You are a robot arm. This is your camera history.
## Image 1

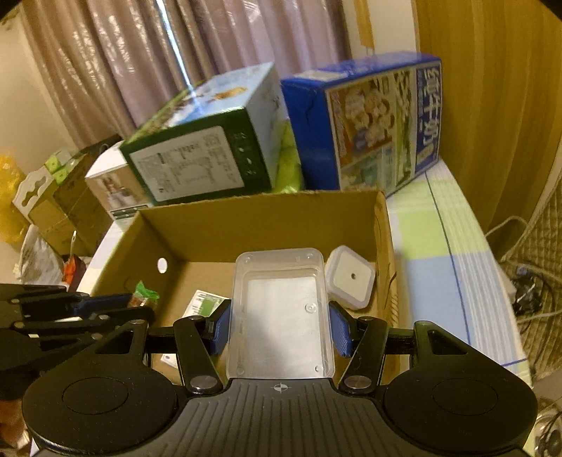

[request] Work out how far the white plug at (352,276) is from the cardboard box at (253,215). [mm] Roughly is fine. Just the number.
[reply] 141
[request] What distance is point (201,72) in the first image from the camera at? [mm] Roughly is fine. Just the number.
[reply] 1078
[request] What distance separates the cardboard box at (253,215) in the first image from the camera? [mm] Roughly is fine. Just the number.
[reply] 322
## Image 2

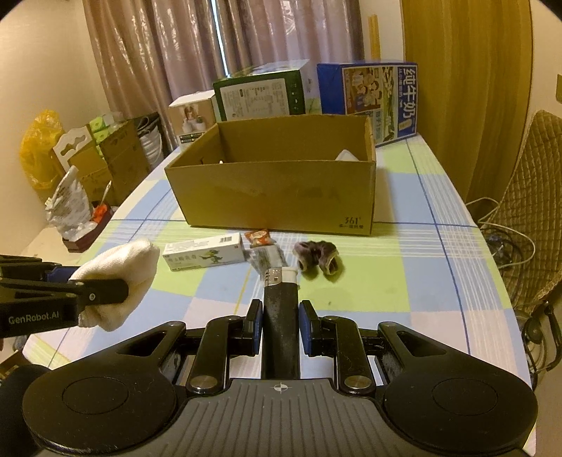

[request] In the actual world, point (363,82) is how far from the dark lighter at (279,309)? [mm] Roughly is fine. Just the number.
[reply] 578
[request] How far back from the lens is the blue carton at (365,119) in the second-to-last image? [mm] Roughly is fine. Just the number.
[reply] 308
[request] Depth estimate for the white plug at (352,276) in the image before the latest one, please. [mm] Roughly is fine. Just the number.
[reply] 307
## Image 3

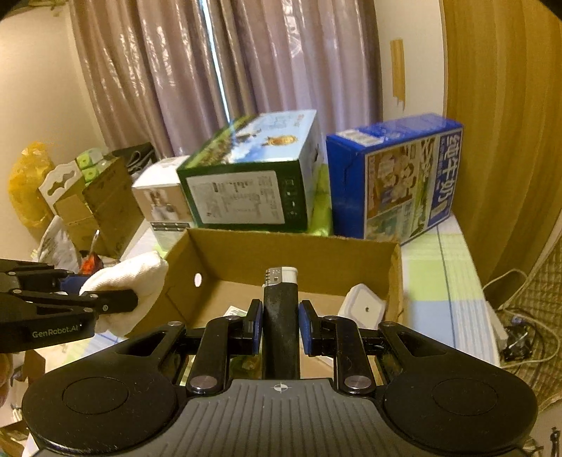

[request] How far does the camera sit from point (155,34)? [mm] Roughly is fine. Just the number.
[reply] 1007
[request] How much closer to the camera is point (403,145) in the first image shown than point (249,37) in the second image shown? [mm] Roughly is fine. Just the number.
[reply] 822
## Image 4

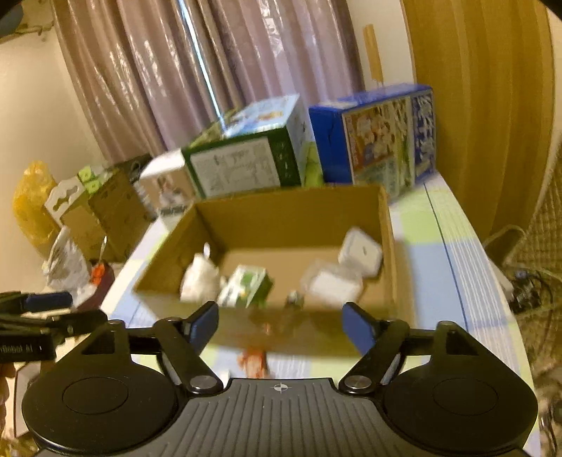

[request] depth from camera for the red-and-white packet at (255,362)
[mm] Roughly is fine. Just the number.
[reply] 335
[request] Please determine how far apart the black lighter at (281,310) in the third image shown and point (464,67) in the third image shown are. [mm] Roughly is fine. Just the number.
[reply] 583
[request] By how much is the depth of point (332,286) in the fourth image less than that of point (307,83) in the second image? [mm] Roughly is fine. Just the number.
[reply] 132
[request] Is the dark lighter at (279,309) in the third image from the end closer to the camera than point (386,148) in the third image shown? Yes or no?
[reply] yes
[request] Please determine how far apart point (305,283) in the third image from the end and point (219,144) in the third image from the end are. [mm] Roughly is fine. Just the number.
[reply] 396
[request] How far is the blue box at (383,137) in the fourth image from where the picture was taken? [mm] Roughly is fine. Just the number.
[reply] 432
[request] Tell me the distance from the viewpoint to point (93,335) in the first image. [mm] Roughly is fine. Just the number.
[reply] 119
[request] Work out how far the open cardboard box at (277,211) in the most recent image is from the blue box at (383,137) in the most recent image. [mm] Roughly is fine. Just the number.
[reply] 240
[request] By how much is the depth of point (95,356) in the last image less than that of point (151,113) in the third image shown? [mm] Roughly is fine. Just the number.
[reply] 1251
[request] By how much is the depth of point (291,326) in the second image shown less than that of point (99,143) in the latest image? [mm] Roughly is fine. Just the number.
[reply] 1401
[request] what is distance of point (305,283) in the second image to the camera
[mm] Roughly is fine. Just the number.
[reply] 359
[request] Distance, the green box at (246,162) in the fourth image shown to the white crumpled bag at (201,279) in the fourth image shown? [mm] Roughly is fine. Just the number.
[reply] 212
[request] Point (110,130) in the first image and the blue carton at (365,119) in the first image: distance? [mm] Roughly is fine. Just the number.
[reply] 1691
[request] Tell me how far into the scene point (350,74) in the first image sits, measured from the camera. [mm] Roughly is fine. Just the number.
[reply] 266
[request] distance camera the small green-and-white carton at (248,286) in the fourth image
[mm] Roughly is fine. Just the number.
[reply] 417
